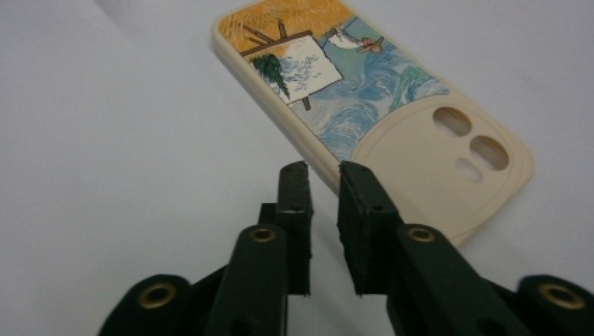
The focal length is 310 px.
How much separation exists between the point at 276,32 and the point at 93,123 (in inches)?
4.20

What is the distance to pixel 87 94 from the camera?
0.527 feet

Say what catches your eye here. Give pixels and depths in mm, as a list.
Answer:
- phone case (364, 91): 150 mm

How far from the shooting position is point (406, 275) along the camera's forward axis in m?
0.062

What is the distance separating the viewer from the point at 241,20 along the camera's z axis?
0.175 m

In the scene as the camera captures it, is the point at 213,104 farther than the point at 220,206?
Yes

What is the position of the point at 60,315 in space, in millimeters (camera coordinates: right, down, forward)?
(-86, 54, 110)

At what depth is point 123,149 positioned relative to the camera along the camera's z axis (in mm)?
145

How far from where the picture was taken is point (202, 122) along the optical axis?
0.154 meters

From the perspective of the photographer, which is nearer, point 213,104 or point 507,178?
point 507,178

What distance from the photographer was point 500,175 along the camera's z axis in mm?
133

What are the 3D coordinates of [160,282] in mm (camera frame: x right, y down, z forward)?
(-26, 22, 59)

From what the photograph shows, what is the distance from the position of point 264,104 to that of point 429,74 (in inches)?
3.43

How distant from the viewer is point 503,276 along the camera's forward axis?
0.121m

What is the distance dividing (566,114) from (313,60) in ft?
0.457

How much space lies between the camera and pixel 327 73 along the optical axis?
15.6 cm

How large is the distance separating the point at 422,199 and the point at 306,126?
0.060 metres

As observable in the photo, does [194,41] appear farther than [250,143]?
Yes
